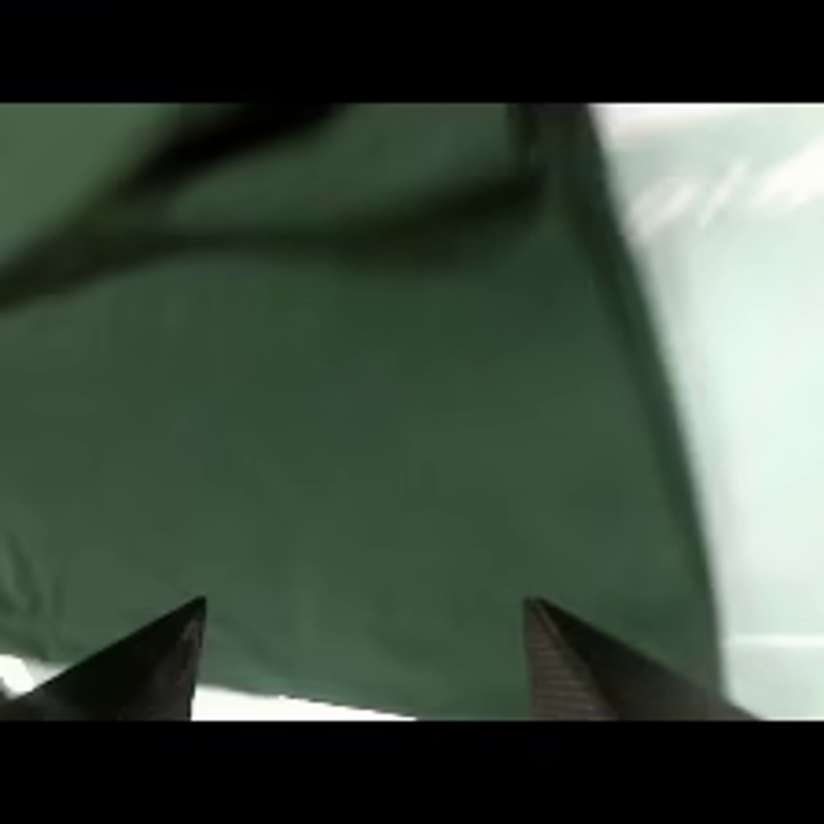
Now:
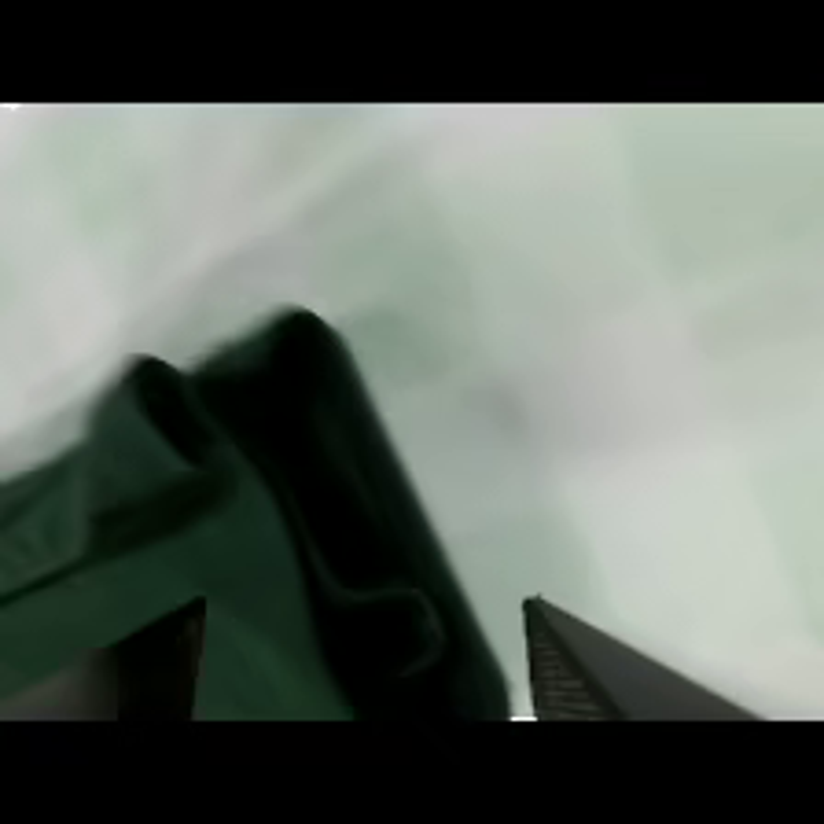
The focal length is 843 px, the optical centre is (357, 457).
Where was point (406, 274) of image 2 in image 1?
out of view
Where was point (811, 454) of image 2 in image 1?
out of view
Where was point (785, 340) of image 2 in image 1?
out of view
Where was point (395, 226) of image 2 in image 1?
out of view
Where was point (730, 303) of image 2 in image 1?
out of view
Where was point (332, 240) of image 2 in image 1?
out of view
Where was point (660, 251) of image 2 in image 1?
out of view
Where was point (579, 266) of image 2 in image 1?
out of view
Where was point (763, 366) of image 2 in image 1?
out of view
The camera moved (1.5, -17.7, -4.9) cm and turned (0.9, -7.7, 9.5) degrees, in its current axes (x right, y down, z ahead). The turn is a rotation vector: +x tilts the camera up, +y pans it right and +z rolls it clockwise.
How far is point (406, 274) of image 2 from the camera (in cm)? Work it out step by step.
Match in image 1: out of view, so can't triangulate
Estimated depth ≈ 19.6 cm
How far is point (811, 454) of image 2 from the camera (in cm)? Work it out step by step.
Match in image 1: out of view, so can't triangulate
Estimated depth ≈ 16.1 cm
